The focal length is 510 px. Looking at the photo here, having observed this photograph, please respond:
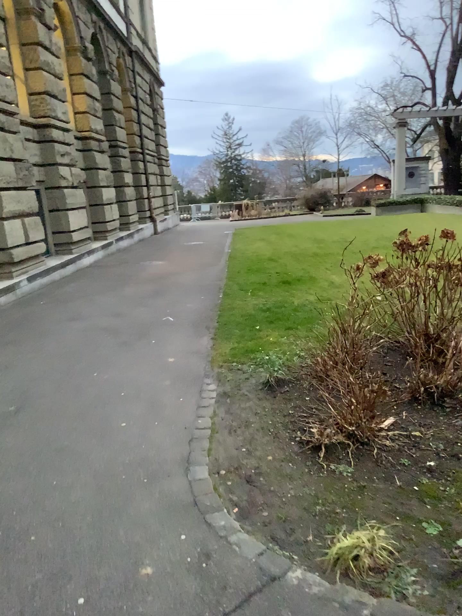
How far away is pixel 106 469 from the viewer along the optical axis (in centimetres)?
298

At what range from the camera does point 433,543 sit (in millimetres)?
2166

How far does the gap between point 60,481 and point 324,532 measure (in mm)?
1503

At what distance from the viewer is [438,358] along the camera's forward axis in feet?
12.1

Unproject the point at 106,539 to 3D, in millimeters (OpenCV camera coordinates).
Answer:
(-573, 1098, 2365)

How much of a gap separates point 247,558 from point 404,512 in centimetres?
77

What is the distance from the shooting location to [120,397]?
4.05 metres

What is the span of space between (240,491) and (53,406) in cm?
189

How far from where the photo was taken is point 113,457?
3.11 m

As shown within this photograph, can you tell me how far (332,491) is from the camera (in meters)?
2.59

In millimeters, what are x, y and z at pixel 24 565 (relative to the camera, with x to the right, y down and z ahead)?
(-895, 1148, 2225)

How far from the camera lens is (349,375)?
10.9ft

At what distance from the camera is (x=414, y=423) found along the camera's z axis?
317 centimetres

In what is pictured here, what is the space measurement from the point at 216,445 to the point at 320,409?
2.38 ft

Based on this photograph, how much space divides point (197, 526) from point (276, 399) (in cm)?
149

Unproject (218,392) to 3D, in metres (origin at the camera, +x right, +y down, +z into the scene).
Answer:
(-0.09, 0.72, 4.05)

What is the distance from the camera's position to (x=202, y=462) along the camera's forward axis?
3.00 metres
